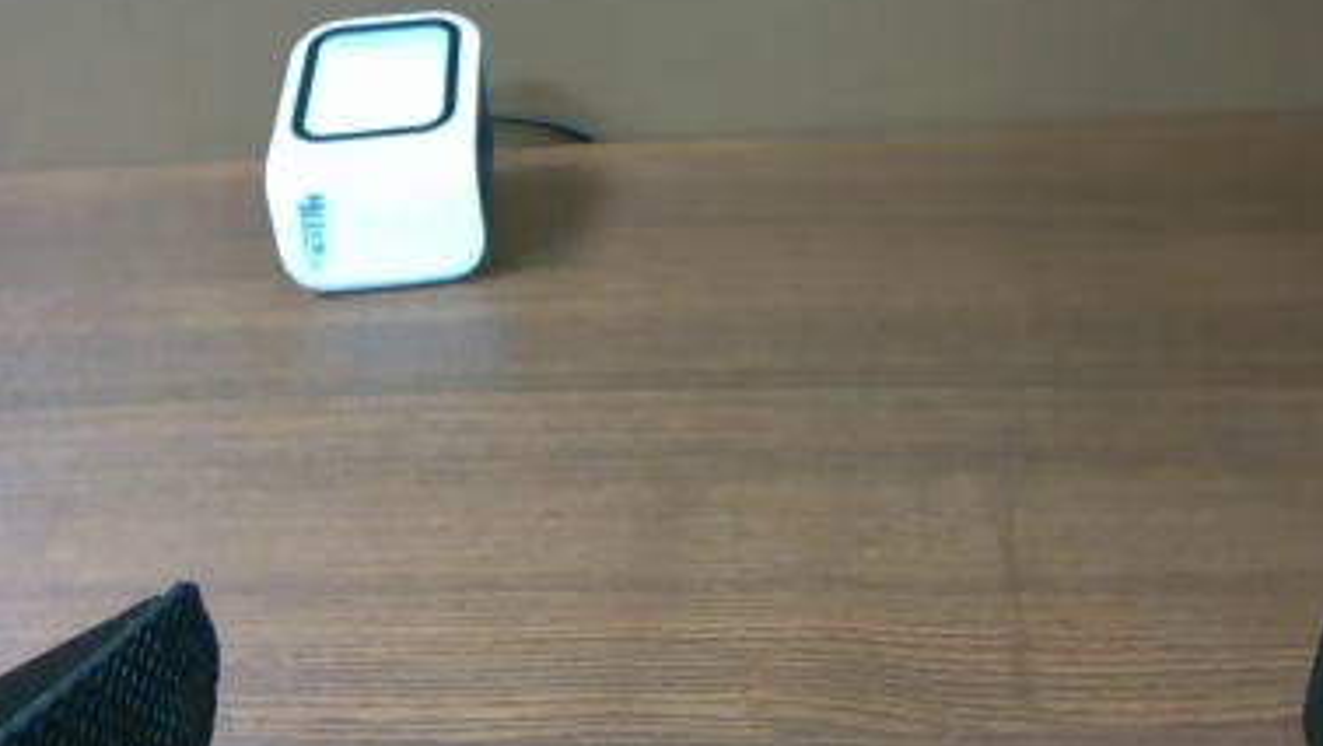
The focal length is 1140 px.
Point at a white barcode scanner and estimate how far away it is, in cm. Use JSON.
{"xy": [379, 148], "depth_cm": 48.5}
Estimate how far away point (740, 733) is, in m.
0.292
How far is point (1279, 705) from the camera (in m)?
0.291
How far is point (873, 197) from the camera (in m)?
0.554
